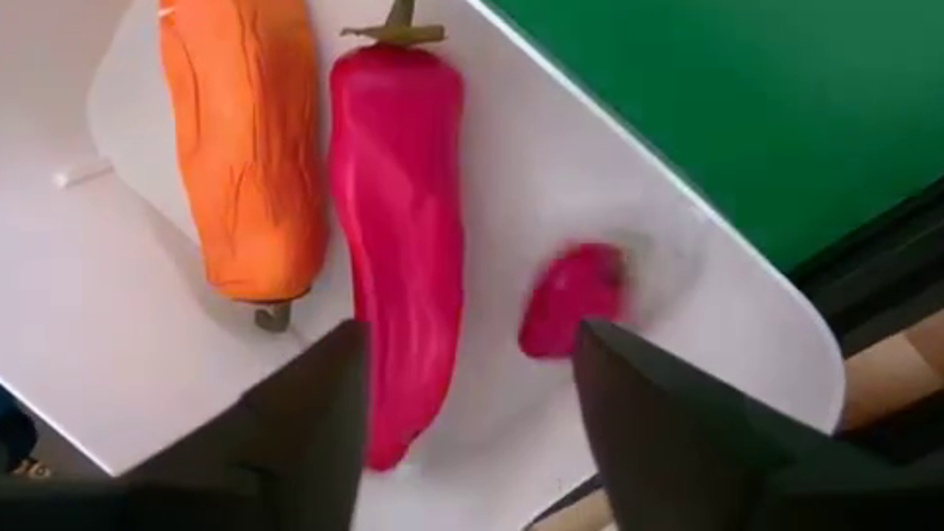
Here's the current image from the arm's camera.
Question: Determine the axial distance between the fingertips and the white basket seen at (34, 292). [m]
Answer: 0.068 m more.

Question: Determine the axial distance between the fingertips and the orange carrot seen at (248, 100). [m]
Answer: 0.073 m more.

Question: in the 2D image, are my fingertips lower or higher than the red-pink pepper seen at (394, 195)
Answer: In the 2D image, the fingertips appear lower than the red-pink pepper seen at (394, 195).

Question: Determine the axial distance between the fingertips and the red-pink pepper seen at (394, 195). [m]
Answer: 0.068 m more.

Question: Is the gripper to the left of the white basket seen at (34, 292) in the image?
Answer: no

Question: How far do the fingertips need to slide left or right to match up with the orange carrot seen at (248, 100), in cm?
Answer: From here, 5.6 cm to the left.

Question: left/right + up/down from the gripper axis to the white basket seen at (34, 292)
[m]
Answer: The gripper should go 0.122 m to the left and 0.023 m down.

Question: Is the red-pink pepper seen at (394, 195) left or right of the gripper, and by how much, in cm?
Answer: 1.7 cm to the left or so.

